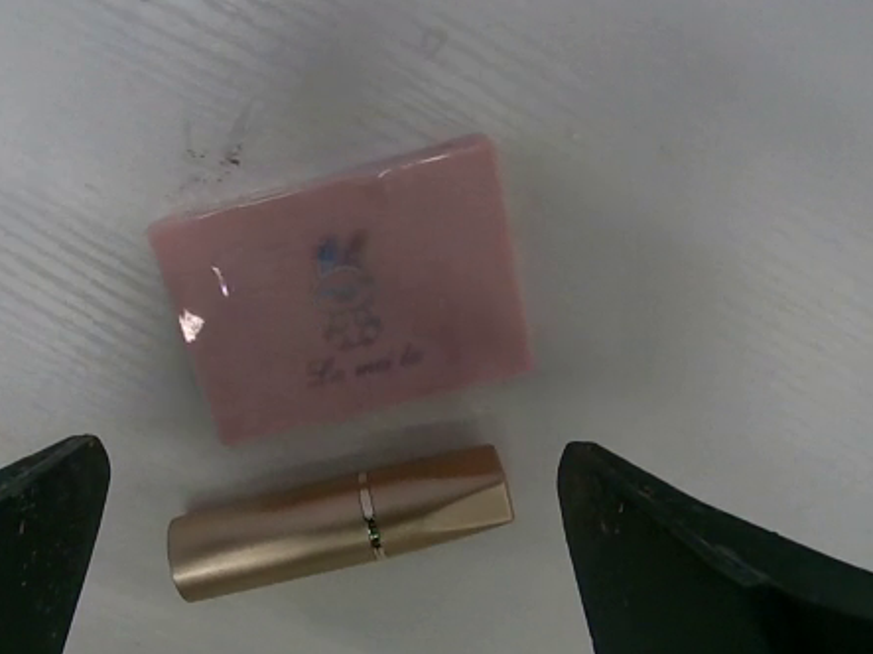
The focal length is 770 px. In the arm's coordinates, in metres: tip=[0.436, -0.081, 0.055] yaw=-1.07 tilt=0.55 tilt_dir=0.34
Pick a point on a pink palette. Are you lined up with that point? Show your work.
Pink palette: pixel (345, 280)
Spot straight below the gripper: (325, 403)
Error right in the picture ≈ 0.004 m
Error up in the picture ≈ 0.028 m
Picture right, in the arm's axes = (cos(yaw), sin(yaw)) = (cos(-1.07), sin(-1.07)) = (0.480, -0.877)
Picture up, in the arm's axes = (-sin(yaw), cos(yaw)) = (0.877, 0.480)
Move = error right * picture right + error up * picture up = 0.004 * (0.480, -0.877) + 0.028 * (0.877, 0.480) = (0.026, 0.010) m
Target = tip + move = (0.436, -0.081) + (0.026, 0.010) = (0.462, -0.071) m
Length of the move = sqrt(0.026^2 + 0.010^2) = 0.028 m
Lined up (within 0.02 m)? 0.028 >= 0.02, so no
